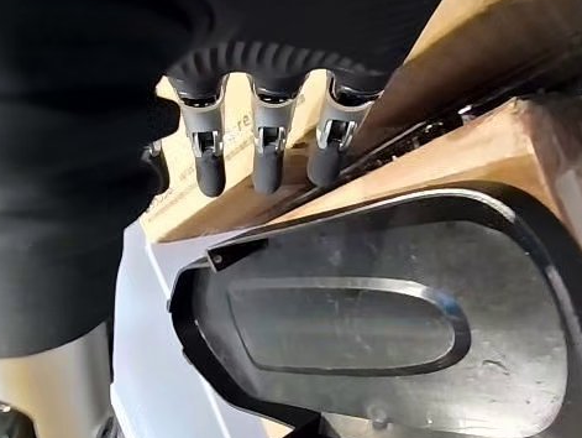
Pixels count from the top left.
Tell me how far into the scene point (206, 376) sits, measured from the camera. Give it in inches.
12.9 in.
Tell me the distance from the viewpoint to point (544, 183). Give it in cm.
16.6 cm.
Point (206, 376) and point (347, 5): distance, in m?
0.320 m.
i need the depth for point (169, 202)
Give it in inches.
11.0 in.
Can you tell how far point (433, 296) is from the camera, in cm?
19.3 cm.
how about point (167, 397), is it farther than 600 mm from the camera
No.
